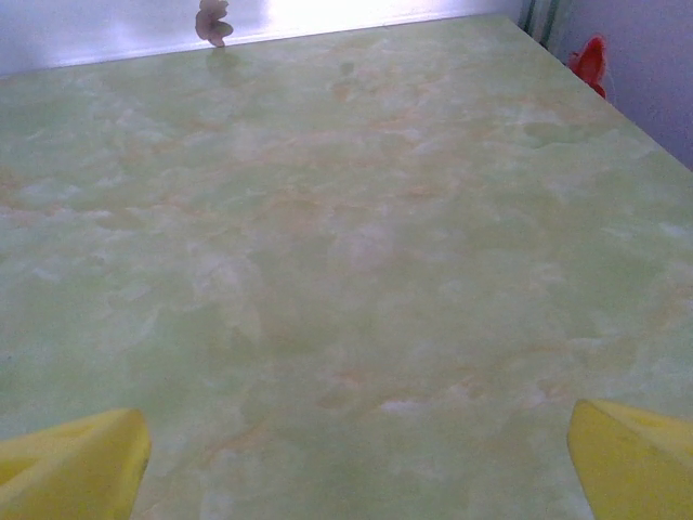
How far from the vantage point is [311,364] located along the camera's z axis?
6.97 inches

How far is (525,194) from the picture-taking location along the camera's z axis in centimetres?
24.1

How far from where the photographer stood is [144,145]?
28.9 cm

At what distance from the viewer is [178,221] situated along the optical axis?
238 mm

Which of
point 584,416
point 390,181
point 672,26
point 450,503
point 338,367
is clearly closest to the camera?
point 584,416

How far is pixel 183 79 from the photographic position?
351mm

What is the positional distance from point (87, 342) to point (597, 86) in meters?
0.43

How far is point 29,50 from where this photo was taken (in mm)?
366

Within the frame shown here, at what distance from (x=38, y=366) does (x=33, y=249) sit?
7.9cm

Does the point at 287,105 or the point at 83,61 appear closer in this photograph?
the point at 287,105

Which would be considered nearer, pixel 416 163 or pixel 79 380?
pixel 79 380

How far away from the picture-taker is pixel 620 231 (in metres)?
0.22

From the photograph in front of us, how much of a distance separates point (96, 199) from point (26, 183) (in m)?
0.06

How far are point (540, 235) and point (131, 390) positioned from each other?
0.679ft

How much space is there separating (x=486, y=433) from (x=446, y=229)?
10.7cm

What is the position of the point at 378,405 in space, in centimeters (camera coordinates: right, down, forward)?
(1.1, 5.7, 16.5)

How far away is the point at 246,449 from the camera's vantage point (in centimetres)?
15.5

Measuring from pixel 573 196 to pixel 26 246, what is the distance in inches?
12.08

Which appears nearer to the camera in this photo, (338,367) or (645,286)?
(338,367)

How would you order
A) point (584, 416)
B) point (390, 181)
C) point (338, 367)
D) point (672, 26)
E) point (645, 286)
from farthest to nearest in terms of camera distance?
point (672, 26) > point (390, 181) > point (645, 286) > point (338, 367) > point (584, 416)

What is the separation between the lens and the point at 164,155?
28.0cm

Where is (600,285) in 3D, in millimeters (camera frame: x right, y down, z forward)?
(118, 12, 198)

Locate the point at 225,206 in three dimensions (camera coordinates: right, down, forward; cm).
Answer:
(-7.2, -3.2, 24.5)
